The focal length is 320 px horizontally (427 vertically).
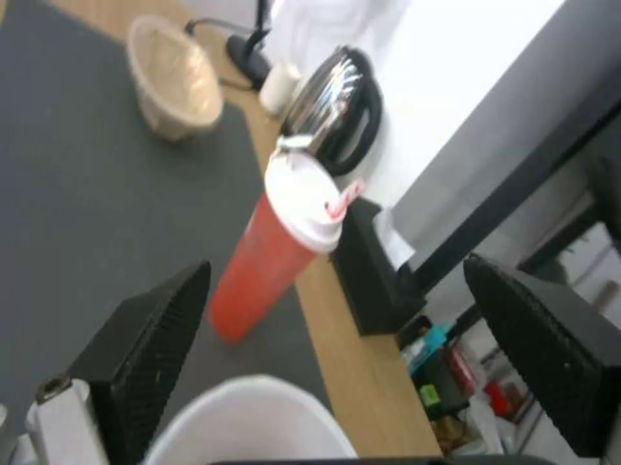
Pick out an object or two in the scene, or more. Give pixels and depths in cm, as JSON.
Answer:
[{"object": "red cup", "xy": [265, 272], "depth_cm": 32.5}]

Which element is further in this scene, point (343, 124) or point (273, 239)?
point (343, 124)

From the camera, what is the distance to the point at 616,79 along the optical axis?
1.711ft

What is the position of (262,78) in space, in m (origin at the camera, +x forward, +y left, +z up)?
(0.858, 0.134, 0.325)

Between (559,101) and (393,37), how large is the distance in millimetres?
371

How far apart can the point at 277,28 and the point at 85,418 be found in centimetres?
125.2

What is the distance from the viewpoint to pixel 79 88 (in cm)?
43.3

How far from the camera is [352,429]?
46.8 cm

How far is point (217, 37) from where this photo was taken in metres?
0.84

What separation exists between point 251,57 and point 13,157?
635mm

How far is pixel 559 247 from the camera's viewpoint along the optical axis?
1030mm

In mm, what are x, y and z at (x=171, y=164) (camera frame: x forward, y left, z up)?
(482, 217, 83)

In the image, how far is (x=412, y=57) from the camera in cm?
71.7

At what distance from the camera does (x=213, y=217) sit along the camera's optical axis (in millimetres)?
488

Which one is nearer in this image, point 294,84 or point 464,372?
point 294,84

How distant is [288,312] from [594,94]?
605 mm

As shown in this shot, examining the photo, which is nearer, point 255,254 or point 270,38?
point 255,254

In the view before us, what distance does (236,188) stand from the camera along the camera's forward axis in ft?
1.85
